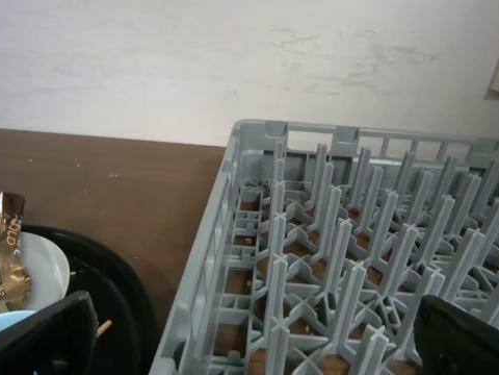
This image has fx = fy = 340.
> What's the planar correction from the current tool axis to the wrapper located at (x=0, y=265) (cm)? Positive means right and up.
(-22.4, -11.3)
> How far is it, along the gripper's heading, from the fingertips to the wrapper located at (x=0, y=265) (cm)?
16.5
